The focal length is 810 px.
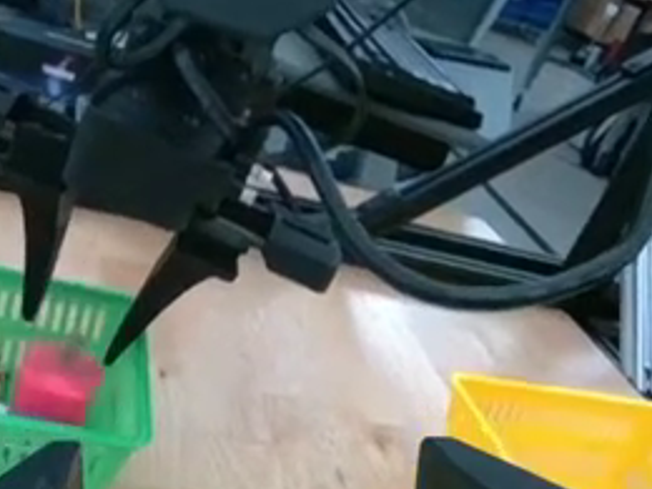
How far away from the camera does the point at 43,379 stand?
0.34 m

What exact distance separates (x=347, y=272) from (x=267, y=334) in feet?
0.49

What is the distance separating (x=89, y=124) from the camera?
27.1 centimetres

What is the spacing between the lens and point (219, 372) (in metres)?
0.47

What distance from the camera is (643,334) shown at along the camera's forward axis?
69.1 cm

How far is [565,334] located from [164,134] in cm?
51.7

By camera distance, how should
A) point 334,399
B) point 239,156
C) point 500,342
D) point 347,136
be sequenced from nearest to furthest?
1. point 239,156
2. point 334,399
3. point 500,342
4. point 347,136

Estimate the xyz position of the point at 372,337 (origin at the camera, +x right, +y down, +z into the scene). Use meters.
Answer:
(0.030, 0.066, 0.583)

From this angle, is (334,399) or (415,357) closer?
(334,399)

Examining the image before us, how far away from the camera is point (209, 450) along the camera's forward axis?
40.6 centimetres

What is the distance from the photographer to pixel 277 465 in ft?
1.37

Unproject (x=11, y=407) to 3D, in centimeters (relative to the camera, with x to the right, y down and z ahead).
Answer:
(-14.1, 7.3, 34.4)

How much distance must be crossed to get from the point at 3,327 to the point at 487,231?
546mm

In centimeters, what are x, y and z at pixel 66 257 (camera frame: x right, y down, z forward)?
(-17.2, 0.7, 52.0)

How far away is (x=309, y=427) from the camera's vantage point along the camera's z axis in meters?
0.46

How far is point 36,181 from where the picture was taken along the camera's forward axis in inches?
12.68

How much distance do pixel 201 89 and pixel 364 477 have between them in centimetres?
24.2

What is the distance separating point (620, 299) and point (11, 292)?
0.53 meters

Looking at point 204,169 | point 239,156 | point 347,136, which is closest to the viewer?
point 204,169

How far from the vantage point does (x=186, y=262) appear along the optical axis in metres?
0.34

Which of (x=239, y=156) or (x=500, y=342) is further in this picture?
(x=500, y=342)

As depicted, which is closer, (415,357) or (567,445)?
(567,445)
